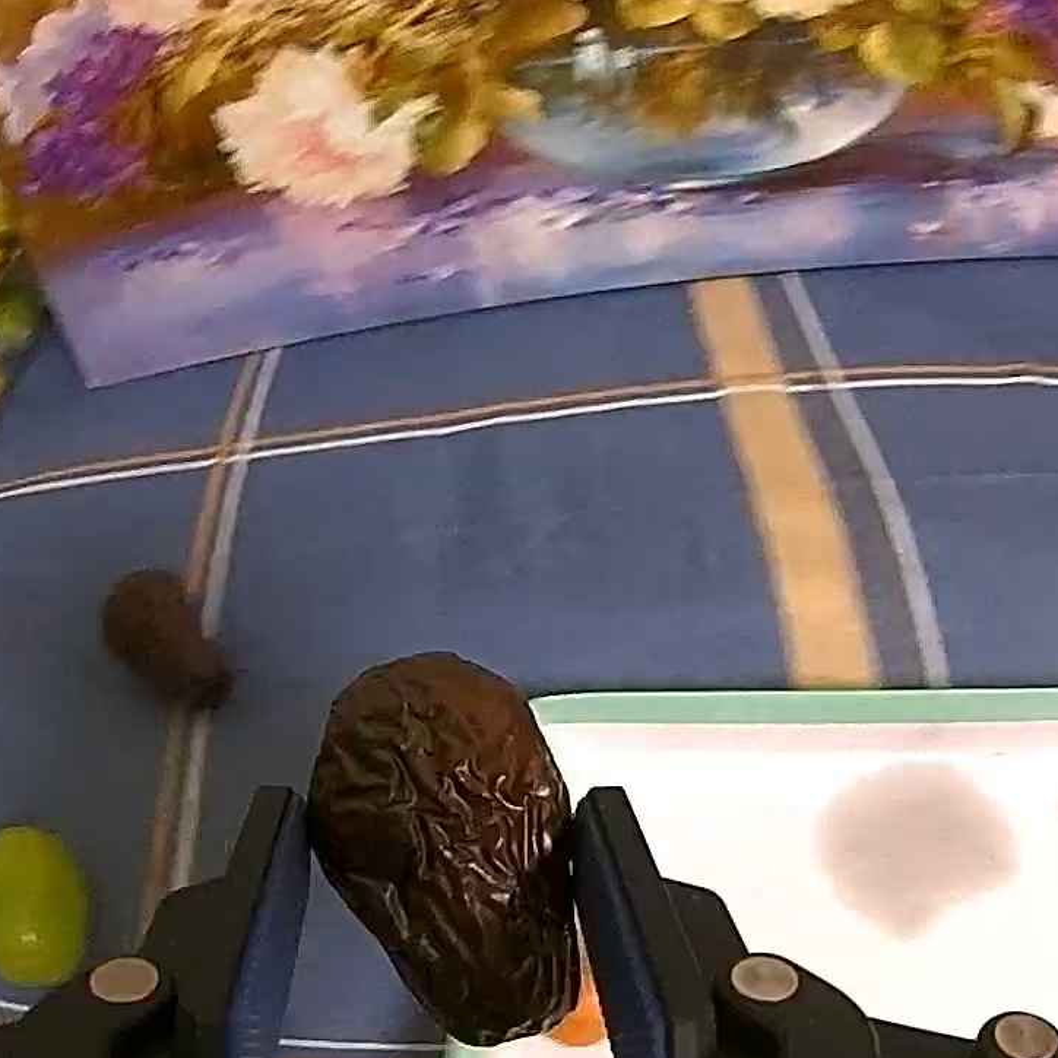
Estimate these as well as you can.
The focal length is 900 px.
**Question:** Relative position in the image: is the wrinkled dark fruit at [439, 807] right or left of the white tray at [959, 859]?
**Answer:** left

**Question:** Please say whether the wrinkled dark fruit at [439, 807] is too wide for gripper fingers that open to 6cm. Write 1 for yes and 0 for no.
**Answer:** 0

**Question:** If a person carried the wrinkled dark fruit at [439, 807] to the white tray at [959, 859], would they be moving it farther from the camera or closer to the camera?
**Answer:** farther

